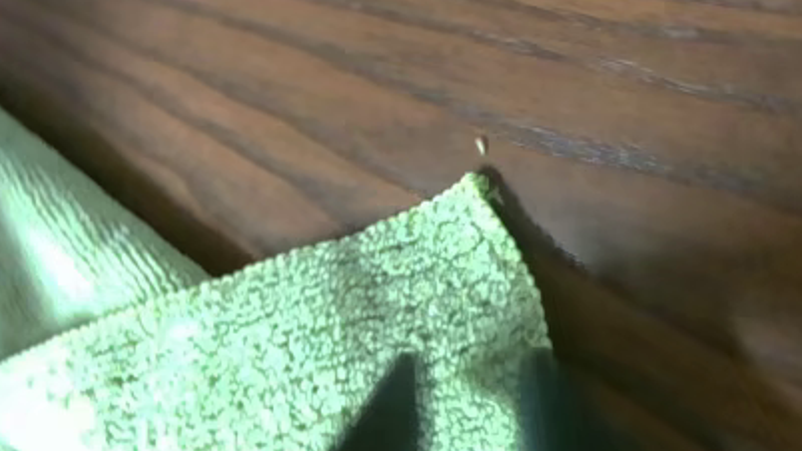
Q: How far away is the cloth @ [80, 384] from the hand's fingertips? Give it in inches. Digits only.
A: 4.7
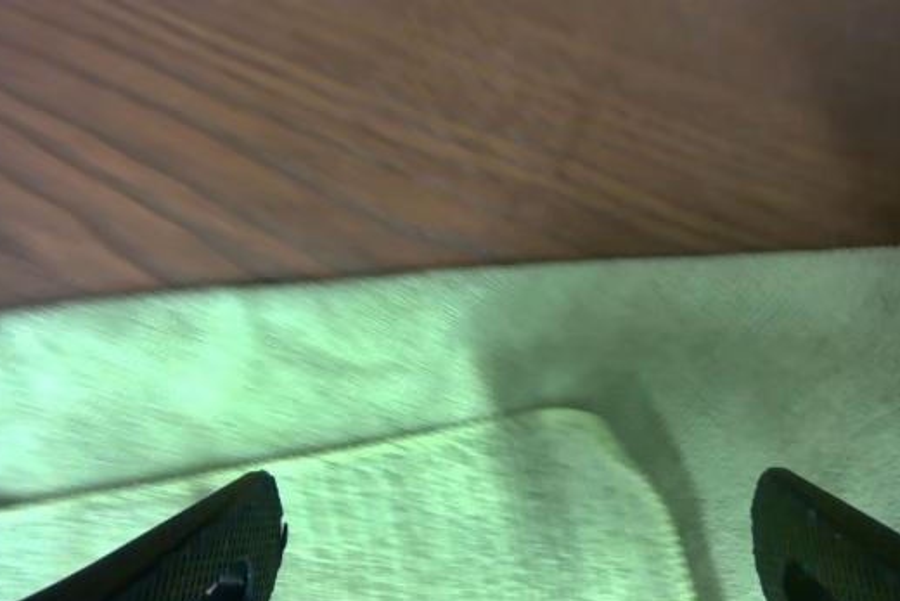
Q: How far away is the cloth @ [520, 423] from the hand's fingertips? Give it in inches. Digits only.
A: 2.8
